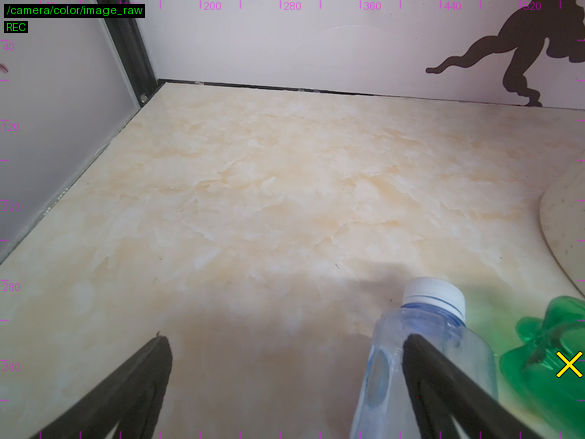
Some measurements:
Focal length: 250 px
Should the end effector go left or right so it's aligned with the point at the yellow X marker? right
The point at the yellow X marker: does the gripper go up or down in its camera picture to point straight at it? down
